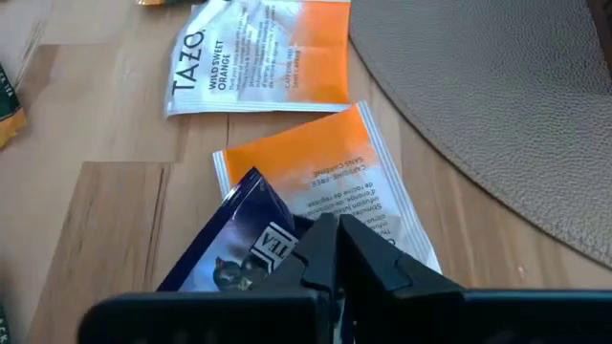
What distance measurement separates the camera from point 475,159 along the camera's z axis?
0.367 feet

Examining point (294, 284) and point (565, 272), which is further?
point (565, 272)

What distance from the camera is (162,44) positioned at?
0.438ft

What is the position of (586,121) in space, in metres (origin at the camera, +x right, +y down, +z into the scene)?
(0.103, -0.019, 0.115)

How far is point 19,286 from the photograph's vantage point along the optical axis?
0.106 m

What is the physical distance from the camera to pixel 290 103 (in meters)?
0.123

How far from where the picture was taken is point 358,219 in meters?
0.099

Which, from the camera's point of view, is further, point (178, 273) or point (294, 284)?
point (178, 273)

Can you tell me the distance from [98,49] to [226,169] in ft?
0.276

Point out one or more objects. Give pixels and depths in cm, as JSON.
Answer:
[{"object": "orange packet", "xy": [334, 177], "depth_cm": 10.7}]

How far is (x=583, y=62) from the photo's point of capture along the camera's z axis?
122 mm

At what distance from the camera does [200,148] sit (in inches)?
4.66

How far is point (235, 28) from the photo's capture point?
13.3 centimetres

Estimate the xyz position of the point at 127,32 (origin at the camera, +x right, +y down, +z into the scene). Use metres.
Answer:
(-0.082, -0.063, 0.136)

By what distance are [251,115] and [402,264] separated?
3.27 inches

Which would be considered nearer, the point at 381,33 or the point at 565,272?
the point at 565,272

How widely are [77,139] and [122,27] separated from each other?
55 millimetres

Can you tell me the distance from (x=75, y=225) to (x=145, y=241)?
0.092ft
